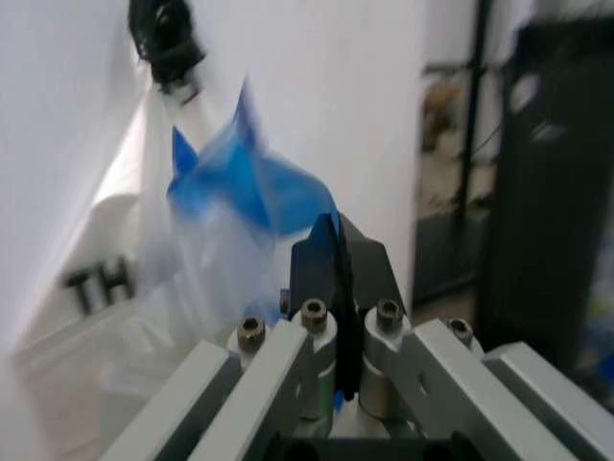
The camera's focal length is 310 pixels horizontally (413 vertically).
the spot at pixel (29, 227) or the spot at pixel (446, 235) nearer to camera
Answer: the spot at pixel (29, 227)
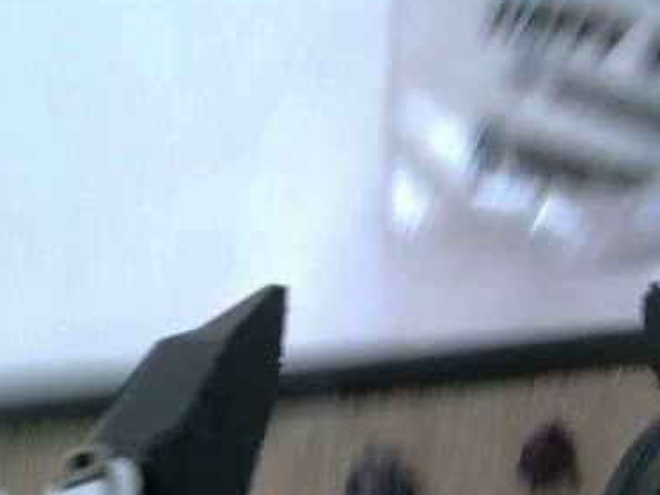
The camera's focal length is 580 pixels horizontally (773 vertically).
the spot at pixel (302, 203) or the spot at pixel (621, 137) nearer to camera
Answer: the spot at pixel (621, 137)
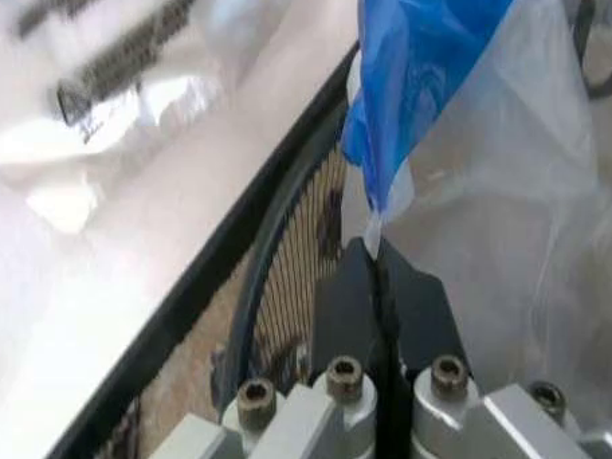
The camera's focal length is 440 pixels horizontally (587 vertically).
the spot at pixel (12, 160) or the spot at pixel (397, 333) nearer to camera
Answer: the spot at pixel (397, 333)
